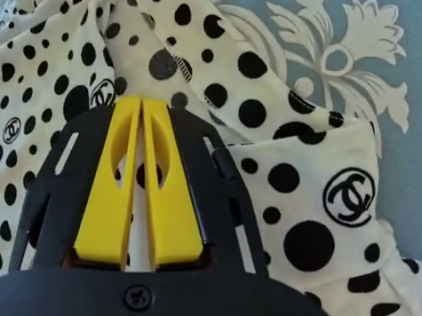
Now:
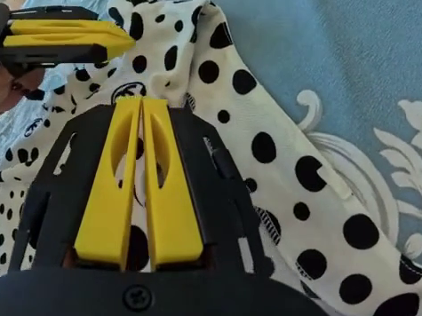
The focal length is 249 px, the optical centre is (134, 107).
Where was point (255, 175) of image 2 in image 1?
[175, 34]
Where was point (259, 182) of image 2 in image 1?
[178, 38]
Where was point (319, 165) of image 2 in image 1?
[220, 20]
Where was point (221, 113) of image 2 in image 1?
out of view
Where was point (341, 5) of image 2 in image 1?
out of view
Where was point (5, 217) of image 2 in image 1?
out of view
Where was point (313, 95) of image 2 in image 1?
out of view
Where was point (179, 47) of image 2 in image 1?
out of view
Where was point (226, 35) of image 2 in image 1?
out of view
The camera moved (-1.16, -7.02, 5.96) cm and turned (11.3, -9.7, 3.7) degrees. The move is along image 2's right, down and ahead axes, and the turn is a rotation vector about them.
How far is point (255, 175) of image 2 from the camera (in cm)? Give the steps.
Match in image 1: (175, 34)
Lens distortion: too large to triangulate
Depth by eye: about 15.1 cm
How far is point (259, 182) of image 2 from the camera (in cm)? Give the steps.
Match in image 1: (178, 38)
Lens distortion: too large to triangulate
Depth by eye: about 14.7 cm
